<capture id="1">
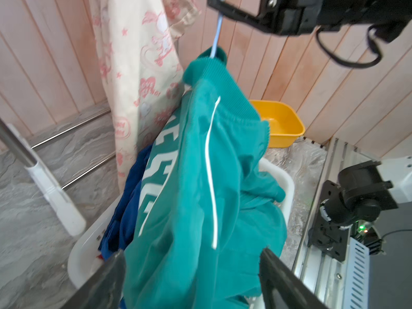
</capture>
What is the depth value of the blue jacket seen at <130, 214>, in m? 0.251
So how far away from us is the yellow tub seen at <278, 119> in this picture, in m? 0.640
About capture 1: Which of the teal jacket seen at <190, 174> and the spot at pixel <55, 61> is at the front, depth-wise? teal jacket seen at <190, 174>
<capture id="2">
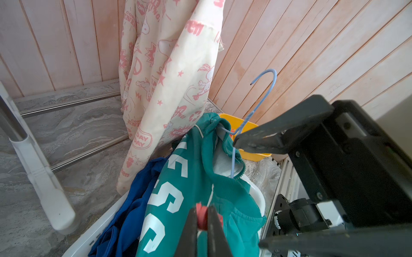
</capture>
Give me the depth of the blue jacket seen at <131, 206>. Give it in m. 0.241
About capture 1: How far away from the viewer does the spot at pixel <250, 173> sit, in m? 0.244
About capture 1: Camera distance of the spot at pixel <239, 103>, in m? 0.185
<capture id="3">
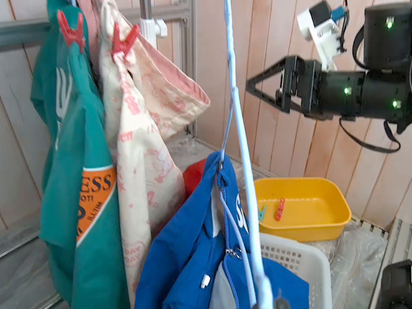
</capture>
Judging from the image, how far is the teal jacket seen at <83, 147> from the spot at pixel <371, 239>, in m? 0.646
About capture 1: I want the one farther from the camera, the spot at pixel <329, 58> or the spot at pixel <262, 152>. spot at pixel <329, 58>
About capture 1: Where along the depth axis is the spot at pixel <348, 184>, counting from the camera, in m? 0.369
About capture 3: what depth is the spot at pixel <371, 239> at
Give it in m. 0.672
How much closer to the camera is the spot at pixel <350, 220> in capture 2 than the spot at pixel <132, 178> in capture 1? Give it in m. 0.173
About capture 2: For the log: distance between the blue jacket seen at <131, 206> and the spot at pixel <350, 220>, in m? 0.272
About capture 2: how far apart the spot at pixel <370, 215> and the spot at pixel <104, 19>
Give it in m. 0.648
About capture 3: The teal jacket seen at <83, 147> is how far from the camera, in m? 0.384
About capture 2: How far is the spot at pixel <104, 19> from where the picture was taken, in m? 0.432
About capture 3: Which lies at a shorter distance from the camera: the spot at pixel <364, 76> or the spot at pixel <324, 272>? spot at pixel <364, 76>
